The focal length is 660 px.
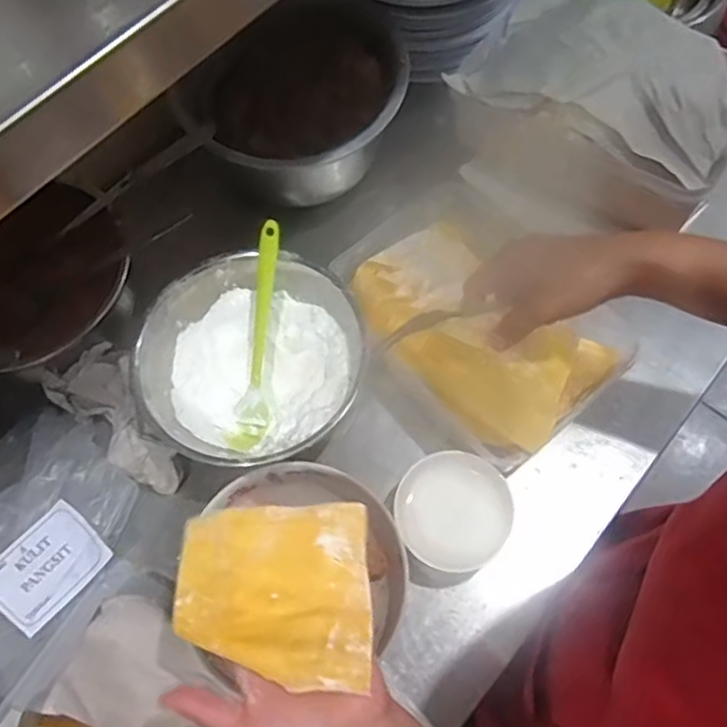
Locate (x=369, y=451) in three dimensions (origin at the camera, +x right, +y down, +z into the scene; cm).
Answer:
(0.5, 7.7, 58.3)

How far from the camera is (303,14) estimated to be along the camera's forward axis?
596mm

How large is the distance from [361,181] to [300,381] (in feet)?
0.820

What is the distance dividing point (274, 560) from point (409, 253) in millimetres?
318

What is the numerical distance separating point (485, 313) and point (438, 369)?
0.212 feet

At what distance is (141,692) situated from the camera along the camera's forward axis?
0.468 metres

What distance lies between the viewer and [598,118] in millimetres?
513

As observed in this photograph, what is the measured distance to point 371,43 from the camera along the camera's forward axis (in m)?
0.624

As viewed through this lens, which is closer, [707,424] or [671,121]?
[671,121]

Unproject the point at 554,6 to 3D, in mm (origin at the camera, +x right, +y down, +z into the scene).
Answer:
(171, -320, 593)

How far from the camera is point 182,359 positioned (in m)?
0.584

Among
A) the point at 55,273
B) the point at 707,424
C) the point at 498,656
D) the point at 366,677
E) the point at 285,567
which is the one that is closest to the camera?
the point at 366,677

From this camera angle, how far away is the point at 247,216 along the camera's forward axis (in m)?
0.701

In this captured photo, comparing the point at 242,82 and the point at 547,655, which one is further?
the point at 242,82

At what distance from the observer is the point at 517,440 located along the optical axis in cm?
51.5

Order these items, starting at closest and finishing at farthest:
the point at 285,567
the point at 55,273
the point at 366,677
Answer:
the point at 366,677 → the point at 285,567 → the point at 55,273

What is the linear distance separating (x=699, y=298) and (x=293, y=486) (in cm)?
32.4

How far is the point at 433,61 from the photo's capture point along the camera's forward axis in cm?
68.1

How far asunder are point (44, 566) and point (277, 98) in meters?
0.445

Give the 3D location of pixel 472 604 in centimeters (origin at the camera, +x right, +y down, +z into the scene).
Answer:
(8.6, 19.0, 52.2)

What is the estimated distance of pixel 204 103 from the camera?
0.599m

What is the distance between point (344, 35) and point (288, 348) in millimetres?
296

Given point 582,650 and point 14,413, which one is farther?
point 14,413
